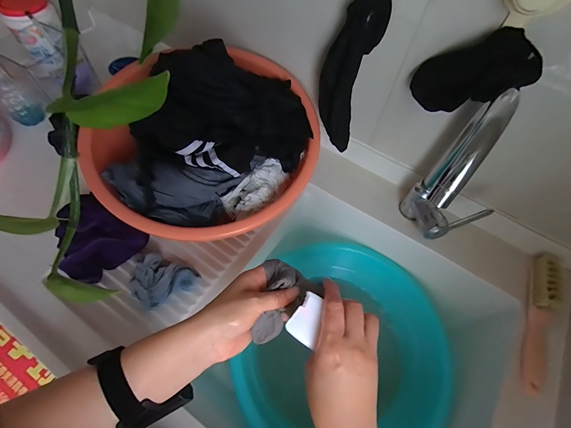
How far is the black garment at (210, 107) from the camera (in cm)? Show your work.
Edges: (150, 74), (313, 136)
True size parallel to the image plane ~ 26.1 cm
Size in pixels = sqrt((313 - 150)**2 + (136 - 74)**2) = 174 px
Focal length ~ 290 px
Depth = focal length * true size / size in pixels = 290 * 26.1 / 174 = 43.5 cm
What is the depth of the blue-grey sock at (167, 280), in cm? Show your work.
Edges: (130, 279), (200, 278)
True size parallel to the image plane ~ 10.8 cm
Size in pixels = sqrt((200 - 130)**2 + (279 - 278)**2) = 70 px
Depth = focal length * true size / size in pixels = 290 * 10.8 / 70 = 44.7 cm
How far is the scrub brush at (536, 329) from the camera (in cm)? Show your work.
Edges: (549, 253), (535, 393)
True size parallel to the image plane ~ 21.5 cm
Size in pixels = sqrt((549 - 535)**2 + (393 - 253)**2) = 141 px
Depth = focal length * true size / size in pixels = 290 * 21.5 / 141 = 44.2 cm
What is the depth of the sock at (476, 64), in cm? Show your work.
Edges: (414, 98), (536, 48)
True size parallel to the image plane ~ 16.0 cm
Size in pixels = sqrt((536 - 414)**2 + (98 - 48)**2) = 132 px
Depth = focal length * true size / size in pixels = 290 * 16.0 / 132 = 35.2 cm
